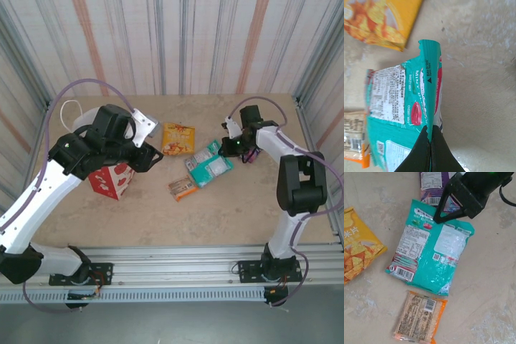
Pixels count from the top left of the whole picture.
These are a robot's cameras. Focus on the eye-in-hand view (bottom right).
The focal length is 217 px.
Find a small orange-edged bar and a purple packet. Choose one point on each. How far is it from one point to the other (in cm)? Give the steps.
Small orange-edged bar: pixel (419, 317), depth ≈ 40.4 cm
Purple packet: pixel (432, 177), depth ≈ 51.0 cm
Difference in the image plane ≈ 31.8 cm
Depth difference = 51.0 - 40.4 = 10.6 cm
Straight-line distance = √(difference in the image plane² + depth difference²) = √(31.8² + 10.6²) = 33.5 cm
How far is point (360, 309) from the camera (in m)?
0.41
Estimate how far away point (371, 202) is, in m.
0.50
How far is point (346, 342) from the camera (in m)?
0.39
